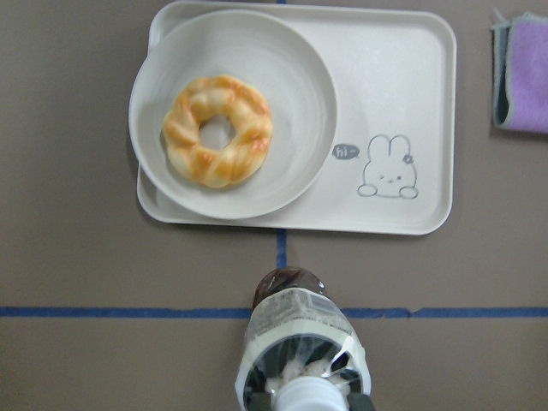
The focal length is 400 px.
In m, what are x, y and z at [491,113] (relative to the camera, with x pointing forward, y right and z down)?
(0.406, 0.223, -0.093)

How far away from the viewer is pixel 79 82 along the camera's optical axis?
40.8 cm

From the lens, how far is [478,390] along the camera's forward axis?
0.390m

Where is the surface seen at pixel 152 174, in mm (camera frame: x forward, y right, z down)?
(375, -116, -28)

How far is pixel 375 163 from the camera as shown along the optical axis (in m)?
0.402

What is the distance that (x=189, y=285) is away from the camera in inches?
15.58

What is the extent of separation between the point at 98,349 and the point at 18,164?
0.670ft

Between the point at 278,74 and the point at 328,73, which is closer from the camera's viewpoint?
the point at 328,73

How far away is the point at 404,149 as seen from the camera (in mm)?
403

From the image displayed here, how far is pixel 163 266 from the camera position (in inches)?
15.62

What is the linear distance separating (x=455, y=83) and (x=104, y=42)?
0.366 meters

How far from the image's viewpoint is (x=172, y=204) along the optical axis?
397 millimetres

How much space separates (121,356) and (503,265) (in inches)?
15.45

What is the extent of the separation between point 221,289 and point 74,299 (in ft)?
0.483

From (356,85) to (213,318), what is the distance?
0.908 ft

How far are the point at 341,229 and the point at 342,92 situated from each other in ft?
0.464

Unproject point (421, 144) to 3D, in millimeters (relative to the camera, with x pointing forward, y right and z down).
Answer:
(403, 149, -61)

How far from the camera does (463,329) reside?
0.393 m

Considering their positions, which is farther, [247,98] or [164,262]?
[164,262]

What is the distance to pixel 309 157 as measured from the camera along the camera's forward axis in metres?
0.391
